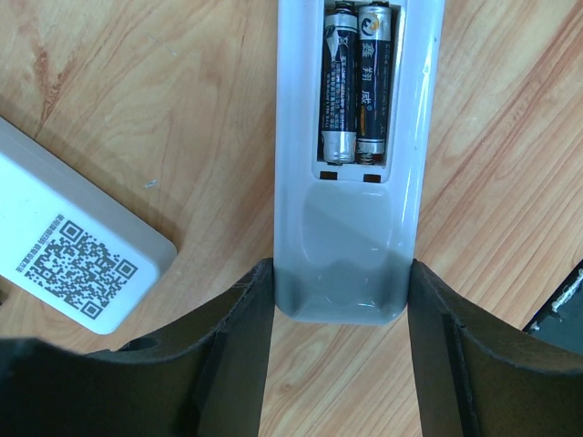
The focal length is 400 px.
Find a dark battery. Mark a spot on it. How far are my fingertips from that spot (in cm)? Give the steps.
Where the fingertips would meet: pixel (342, 268), depth ≈ 14.9 cm
Dark battery: pixel (340, 29), depth ≈ 11.2 cm
Ahead = object depth - fingertip depth = 11.2 - 14.9 = -3.7 cm
Right of the fingertips ≈ 0.0 cm
Down from the fingertips ≈ -7.2 cm
Distance = sqrt(ahead^2 + right^2 + down^2) = sqrt((-3.7)^2 + 0.0^2 + (-7.2)^2) = 8.1 cm
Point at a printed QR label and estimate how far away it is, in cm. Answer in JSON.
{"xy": [76, 269], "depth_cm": 12.5}
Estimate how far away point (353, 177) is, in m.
0.123
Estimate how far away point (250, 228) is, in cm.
14.7
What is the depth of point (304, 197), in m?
0.125
